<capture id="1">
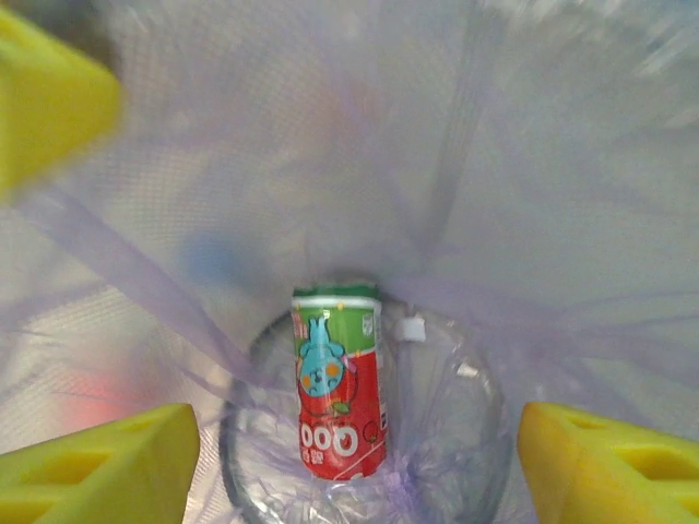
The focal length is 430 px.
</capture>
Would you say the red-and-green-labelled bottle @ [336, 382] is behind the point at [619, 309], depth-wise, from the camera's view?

No.

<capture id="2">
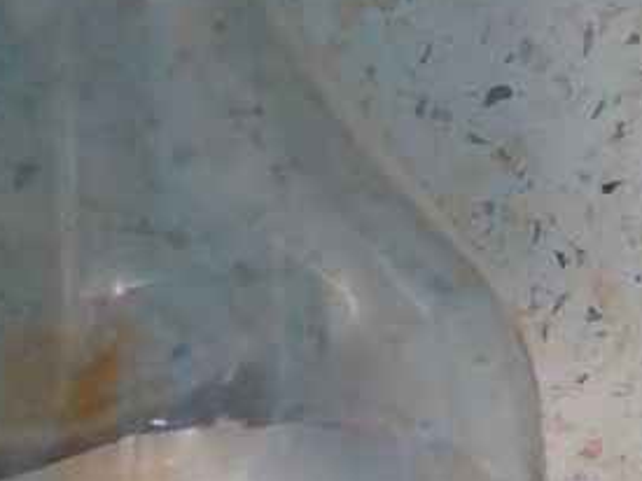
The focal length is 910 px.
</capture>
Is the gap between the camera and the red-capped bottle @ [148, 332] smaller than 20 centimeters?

Yes.

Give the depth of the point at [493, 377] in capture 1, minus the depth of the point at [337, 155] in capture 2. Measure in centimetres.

22.2 centimeters.

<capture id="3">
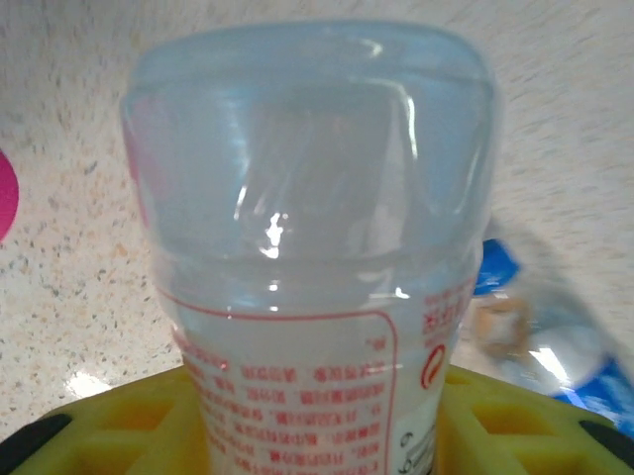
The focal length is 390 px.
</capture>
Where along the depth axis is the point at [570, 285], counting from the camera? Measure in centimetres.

24.1 centimeters.

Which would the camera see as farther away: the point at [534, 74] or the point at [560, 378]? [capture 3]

The point at [534, 74].

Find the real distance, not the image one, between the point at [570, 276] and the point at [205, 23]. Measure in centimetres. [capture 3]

26.4 centimeters.

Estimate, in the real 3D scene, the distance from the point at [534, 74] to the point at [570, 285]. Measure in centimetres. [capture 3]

13.4 centimeters.

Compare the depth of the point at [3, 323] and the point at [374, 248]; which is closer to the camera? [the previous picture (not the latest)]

The point at [3, 323].

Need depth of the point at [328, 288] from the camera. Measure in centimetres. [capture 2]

11.2 centimeters.

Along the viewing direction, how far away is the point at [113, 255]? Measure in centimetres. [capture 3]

19.9 centimeters.

